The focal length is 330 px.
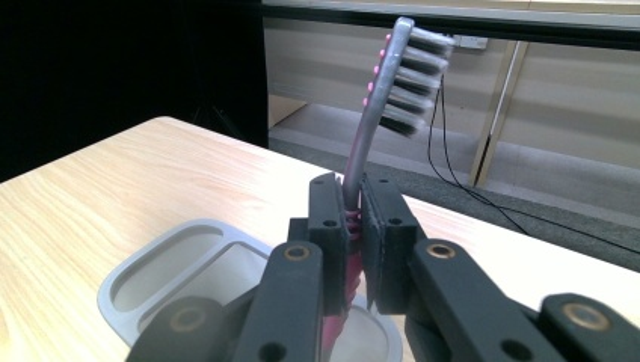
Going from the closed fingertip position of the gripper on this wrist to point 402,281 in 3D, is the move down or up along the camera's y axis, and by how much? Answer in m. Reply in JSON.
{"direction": "down", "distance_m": 0.018}

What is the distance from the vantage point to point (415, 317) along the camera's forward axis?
0.076 metres

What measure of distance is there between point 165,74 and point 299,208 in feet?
4.117

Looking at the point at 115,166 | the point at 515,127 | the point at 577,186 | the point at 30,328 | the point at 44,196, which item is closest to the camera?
the point at 30,328

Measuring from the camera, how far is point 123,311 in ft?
0.529

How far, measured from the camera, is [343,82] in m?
1.581

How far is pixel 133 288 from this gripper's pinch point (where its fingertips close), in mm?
142

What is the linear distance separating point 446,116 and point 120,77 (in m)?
1.295

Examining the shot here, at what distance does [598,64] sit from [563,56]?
0.099 metres

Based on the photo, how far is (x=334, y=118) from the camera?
84.05 inches

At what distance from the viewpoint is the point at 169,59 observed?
53.90 inches

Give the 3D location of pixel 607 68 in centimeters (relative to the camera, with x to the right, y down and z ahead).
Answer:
(91.8, -35.7, 103.8)

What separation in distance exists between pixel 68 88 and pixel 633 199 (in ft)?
7.164

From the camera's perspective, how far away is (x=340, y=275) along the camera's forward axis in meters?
0.080

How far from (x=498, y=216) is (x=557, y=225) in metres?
0.212

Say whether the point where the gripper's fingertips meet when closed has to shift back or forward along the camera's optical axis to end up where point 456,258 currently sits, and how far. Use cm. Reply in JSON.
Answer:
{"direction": "back", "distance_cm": 4.5}

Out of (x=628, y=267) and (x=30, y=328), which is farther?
(x=628, y=267)

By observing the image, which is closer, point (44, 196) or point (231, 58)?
point (44, 196)

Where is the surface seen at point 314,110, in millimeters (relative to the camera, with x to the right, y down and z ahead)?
(-32, -476, 2241)

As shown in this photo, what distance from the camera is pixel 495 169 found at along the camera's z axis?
1586 mm

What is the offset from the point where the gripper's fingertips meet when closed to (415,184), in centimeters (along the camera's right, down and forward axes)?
(45.4, 1.4, 146.2)

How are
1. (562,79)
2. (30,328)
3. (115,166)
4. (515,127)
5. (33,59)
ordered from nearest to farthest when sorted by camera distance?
(30,328) < (115,166) < (33,59) < (562,79) < (515,127)

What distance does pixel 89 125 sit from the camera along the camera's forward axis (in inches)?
45.42

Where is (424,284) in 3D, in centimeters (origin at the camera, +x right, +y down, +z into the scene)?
(2.1, 2.1, 6.5)

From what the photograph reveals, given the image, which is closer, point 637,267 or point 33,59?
point 33,59

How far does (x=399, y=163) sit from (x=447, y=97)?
0.457 meters

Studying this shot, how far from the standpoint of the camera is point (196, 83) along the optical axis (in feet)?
4.908
